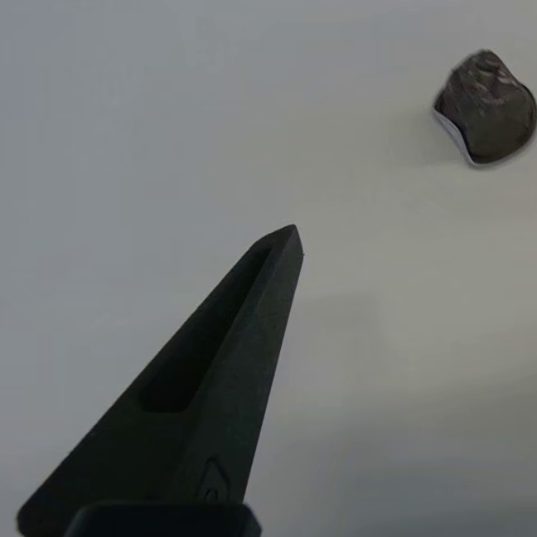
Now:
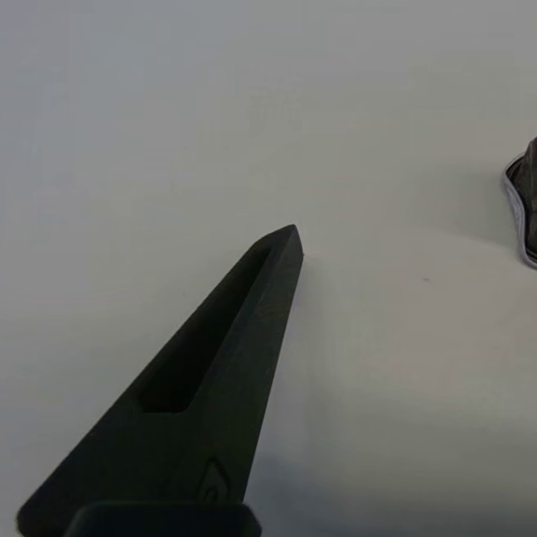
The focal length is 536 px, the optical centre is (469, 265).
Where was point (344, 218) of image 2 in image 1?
[328, 186]
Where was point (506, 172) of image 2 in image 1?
[434, 106]
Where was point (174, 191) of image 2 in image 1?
[187, 215]
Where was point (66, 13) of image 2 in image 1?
[10, 106]
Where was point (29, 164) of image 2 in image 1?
[57, 240]
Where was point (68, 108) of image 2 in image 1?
[61, 184]
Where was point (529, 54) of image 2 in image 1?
[411, 7]
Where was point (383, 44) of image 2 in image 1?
[293, 39]
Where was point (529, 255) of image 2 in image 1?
[475, 161]
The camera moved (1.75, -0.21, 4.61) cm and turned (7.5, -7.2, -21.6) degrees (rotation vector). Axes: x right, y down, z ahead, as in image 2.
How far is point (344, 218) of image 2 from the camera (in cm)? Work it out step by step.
In image 1: (328, 186)
Lens distortion: small
Corrected for the turn = (328, 186) rotated by (-7.5, 7.2, 21.6) degrees = (423, 224)
Shift in x = 423 − 344 = 79 px
Pixels from centre = 423 − 469 = -46 px
Depth = (focal length × move right − pixels from centre × move ahead) ÷ shift = (536 × 1.75 − (-46) × 4.61) ÷ 79 = (938 − (-212.06)) ÷ 79 = 1150.06 ÷ 79 = 14.6 cm
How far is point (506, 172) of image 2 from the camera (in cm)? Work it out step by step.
In image 1: (434, 106)
Lens distortion: small
Corrected for the turn = (434, 106) rotated by (-7.5, 7.2, 21.6) degrees = (547, 188)
Shift in x = 547 − 506 = 41 px
Pixels from centre = 547 − 469 = 78 px
Depth = (focal length × move right − pixels from centre × move ahead) ÷ shift = (536 × 1.75 − 78 × 4.61) ÷ 41 = (938 − 359.58) ÷ 41 = 578.42 ÷ 41 = 14.1 cm
